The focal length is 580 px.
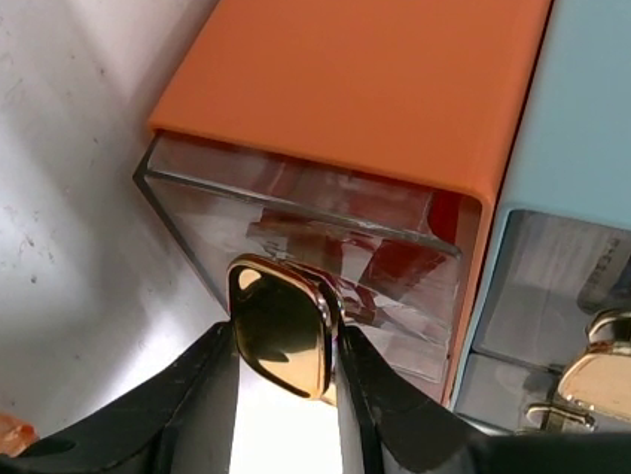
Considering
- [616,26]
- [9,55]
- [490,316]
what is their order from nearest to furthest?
[9,55] < [616,26] < [490,316]

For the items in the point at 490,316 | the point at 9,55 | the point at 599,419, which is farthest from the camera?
the point at 599,419

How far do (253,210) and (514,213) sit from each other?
0.049 meters

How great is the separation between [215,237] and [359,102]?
0.047 metres

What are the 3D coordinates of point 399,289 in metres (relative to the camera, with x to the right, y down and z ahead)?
(0.018, 0.011, 0.124)

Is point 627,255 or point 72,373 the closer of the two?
point 627,255

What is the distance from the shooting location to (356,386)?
9.9 cm

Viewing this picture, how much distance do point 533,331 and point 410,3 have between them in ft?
0.265

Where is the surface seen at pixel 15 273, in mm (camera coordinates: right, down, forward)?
(-53, 6, 101)

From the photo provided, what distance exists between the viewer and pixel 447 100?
110 millimetres

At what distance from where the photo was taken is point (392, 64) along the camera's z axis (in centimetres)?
11.6

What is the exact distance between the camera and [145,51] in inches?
4.82

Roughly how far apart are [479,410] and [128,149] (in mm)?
154

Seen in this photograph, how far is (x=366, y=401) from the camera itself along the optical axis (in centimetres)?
9.1

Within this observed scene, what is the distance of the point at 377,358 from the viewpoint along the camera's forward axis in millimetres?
113

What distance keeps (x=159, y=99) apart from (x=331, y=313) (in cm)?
5.9

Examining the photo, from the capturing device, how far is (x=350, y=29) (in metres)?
0.123

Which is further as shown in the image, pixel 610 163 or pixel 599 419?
pixel 599 419

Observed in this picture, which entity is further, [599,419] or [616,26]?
[599,419]

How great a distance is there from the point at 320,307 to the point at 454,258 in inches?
1.30

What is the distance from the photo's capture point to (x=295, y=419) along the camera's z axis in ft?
1.023

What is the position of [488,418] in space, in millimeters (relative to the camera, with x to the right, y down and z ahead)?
(65, 67, 214)

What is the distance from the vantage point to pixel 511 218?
0.340 ft
